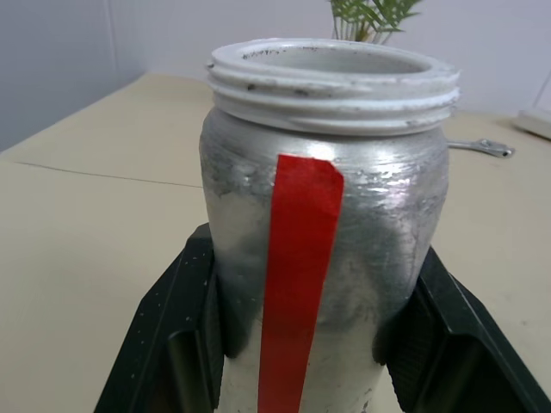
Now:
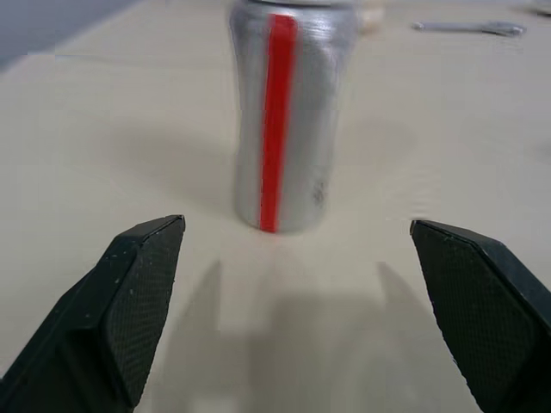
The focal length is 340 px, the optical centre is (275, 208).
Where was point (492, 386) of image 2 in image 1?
on the gripper
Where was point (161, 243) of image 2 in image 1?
on the gripper
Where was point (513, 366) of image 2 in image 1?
on the gripper
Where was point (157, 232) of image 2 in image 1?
on the gripper
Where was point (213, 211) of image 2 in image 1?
out of view
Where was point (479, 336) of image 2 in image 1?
on the gripper
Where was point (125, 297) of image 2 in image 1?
on the gripper
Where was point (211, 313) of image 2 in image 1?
out of view
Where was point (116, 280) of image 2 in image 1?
on the gripper
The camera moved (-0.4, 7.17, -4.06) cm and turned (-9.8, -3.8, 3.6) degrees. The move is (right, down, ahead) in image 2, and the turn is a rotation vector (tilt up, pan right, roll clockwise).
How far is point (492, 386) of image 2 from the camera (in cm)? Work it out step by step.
Match in image 1: it moves with the camera, so can't triangulate
Depth ≈ 6.7 cm
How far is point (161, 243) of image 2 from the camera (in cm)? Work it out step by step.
Match in image 1: it moves with the camera, so can't triangulate
Depth ≈ 8.5 cm
